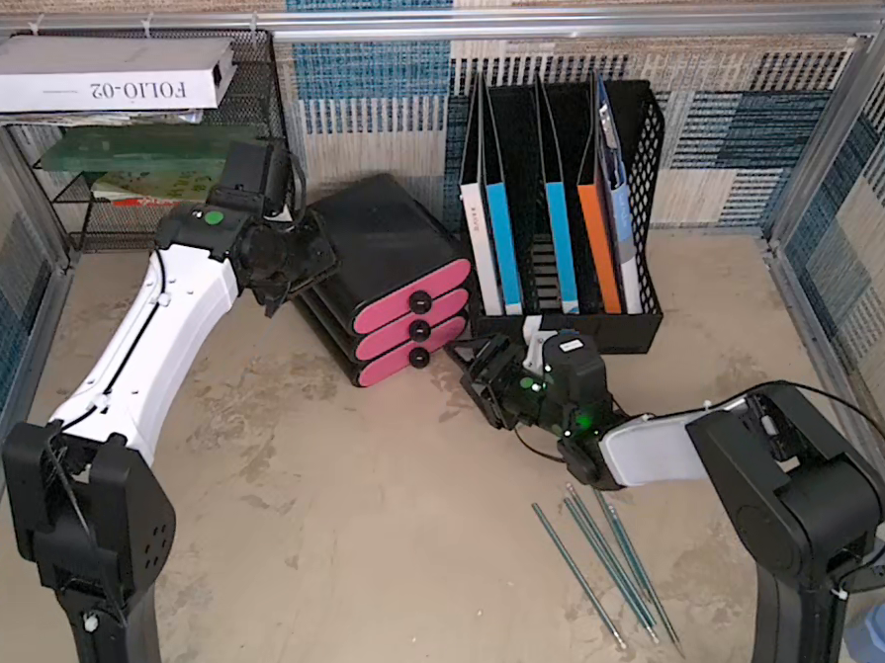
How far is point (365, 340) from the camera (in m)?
0.96
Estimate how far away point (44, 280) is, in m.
1.24
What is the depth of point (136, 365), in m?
0.54
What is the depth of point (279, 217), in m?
0.71
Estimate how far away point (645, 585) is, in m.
0.87
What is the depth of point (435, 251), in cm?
99.2
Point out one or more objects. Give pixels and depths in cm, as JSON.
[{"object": "pink top drawer", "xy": [412, 298], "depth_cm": 94.7}, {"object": "black drawer cabinet", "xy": [386, 278], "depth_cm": 94.6}, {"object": "white binder", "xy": [478, 223], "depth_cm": 90.4}]
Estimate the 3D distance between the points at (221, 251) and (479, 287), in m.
0.46
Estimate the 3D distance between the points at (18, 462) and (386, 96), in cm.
74.3
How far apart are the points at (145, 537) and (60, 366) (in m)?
0.66
